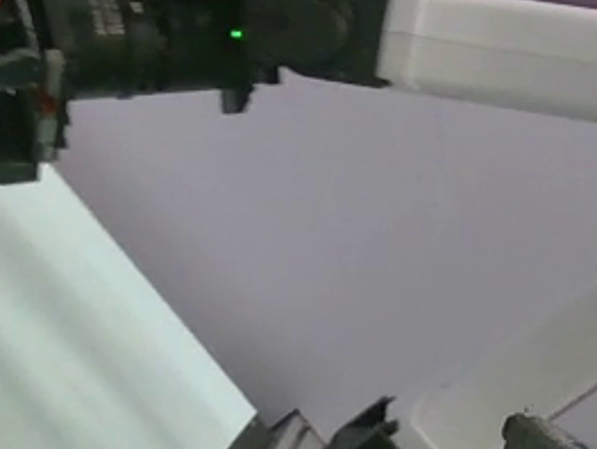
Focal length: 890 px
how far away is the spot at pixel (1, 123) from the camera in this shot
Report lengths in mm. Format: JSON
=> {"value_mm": 479}
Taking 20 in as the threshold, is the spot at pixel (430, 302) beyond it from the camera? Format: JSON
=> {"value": true}
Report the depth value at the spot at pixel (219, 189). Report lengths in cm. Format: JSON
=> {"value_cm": 86.0}
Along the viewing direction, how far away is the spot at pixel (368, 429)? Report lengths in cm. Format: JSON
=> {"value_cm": 51.4}
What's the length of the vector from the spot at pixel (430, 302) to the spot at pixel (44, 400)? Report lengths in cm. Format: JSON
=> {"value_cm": 41.9}
